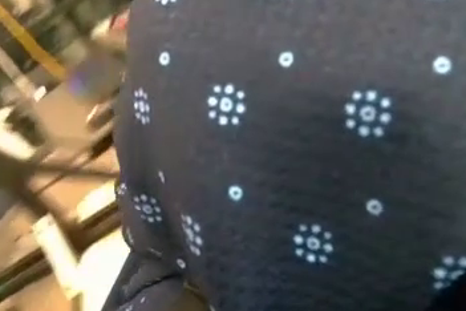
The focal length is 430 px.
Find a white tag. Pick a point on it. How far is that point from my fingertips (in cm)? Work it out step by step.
Where the fingertips would meet: at (275, 245), depth ≈ 10.9 cm
White tag: at (49, 237), depth ≈ 81.3 cm
Ahead = object depth - fingertip depth = 81.3 - 10.9 = 70.4 cm
Right of the fingertips ≈ -36.1 cm
Down from the fingertips ≈ 10.5 cm
Distance = √(ahead² + right² + down²) = √(70.4² + (-36.1)² + 10.5²) = 79.8 cm
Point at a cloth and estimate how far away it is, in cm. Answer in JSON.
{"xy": [383, 133], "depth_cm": 6.5}
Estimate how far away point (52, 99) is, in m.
1.550
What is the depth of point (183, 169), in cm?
7.8
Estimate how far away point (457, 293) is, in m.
0.062
